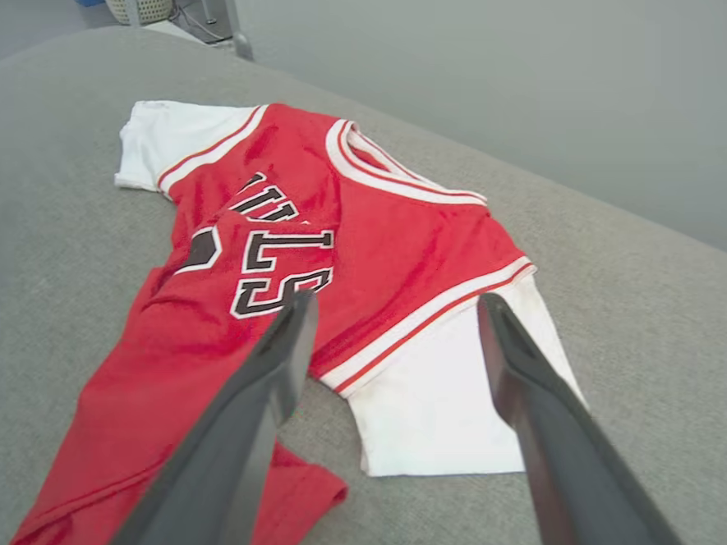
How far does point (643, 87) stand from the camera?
43.0cm

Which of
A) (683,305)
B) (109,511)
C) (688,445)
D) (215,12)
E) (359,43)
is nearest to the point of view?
(109,511)

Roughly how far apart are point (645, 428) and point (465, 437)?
0.351ft

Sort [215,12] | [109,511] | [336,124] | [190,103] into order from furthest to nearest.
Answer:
[215,12]
[190,103]
[336,124]
[109,511]

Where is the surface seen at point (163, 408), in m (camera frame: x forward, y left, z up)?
(0.197, 0.096, -0.065)

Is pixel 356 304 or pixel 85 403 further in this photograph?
pixel 356 304

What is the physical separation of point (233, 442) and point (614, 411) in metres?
0.240

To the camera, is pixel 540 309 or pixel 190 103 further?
pixel 190 103

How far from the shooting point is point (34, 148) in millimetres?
369

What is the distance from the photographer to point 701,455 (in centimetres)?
21.5

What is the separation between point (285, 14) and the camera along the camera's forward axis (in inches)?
26.87

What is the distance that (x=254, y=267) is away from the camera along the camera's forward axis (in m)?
0.258

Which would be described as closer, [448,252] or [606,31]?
[448,252]

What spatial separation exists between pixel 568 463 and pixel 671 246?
349mm

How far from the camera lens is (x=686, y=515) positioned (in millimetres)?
198

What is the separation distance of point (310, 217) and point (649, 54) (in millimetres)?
411

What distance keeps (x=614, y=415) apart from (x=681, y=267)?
159 millimetres

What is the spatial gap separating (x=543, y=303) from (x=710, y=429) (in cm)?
11.8

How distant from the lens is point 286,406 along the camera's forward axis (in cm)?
8.7

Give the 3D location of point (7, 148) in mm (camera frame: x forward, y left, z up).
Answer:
(370, 328, 114)

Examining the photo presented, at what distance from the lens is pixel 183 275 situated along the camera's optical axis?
243mm

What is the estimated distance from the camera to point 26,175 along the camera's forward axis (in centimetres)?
34.7

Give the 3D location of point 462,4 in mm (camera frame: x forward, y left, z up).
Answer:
(493, -126, 340)
